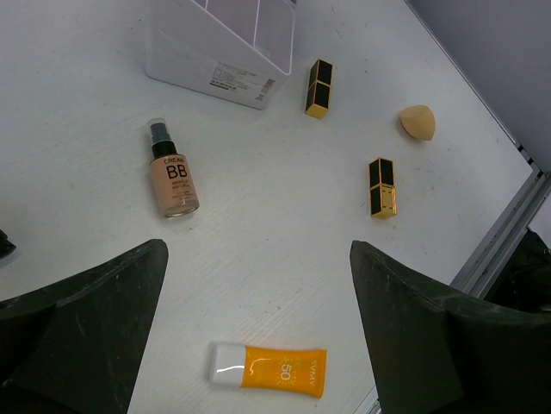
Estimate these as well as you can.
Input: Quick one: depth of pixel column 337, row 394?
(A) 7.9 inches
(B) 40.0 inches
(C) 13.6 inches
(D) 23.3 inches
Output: (C)
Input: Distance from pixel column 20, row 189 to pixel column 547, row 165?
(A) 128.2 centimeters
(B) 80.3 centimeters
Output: (B)
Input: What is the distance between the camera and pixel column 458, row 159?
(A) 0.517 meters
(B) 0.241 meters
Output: (A)
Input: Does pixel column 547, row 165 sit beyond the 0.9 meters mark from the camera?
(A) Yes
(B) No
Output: (B)
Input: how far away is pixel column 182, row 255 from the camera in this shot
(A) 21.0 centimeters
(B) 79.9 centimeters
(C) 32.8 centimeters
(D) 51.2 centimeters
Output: (C)
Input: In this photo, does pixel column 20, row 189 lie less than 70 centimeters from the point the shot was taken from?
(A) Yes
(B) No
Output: (A)
